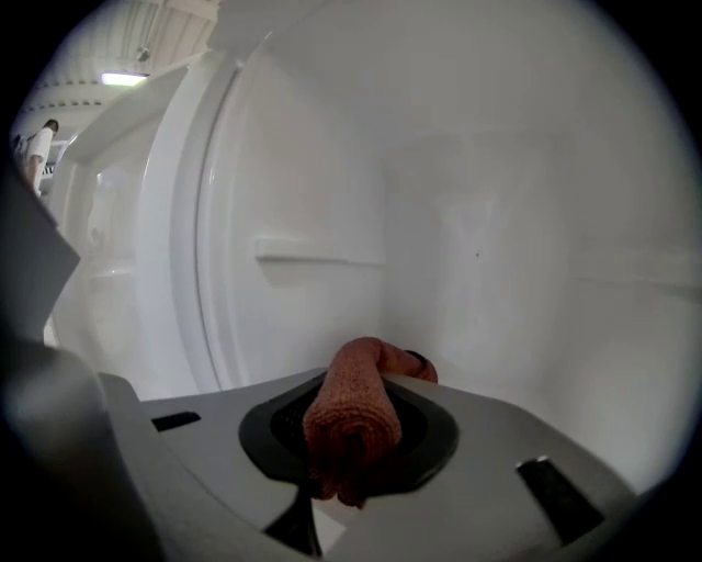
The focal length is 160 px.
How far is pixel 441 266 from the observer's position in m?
0.15

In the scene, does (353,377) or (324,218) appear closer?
(353,377)

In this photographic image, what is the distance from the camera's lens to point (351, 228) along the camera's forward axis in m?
0.14

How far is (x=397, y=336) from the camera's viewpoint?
0.569 ft

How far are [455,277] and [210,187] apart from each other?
194mm

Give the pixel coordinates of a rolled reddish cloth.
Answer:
[353,418]

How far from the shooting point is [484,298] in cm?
12.8

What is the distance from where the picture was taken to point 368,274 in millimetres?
159

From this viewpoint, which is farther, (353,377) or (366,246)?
(366,246)

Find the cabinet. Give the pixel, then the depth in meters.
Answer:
[494,253], 0.120 meters

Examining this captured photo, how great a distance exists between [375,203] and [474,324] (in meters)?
0.15

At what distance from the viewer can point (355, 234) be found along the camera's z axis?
0.15 meters

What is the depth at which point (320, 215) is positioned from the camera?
0.12 meters

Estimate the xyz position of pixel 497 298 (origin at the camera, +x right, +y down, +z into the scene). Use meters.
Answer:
(0.132, 0.016, 0.121)

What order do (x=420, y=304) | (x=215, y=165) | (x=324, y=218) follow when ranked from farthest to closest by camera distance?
1. (x=420, y=304)
2. (x=324, y=218)
3. (x=215, y=165)

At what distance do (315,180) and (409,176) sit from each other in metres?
0.10

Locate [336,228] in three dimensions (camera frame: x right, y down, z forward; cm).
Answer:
(-1.3, -4.2, 13.1)

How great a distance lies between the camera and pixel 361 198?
0.15 meters

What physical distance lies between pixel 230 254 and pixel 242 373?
7.5 cm
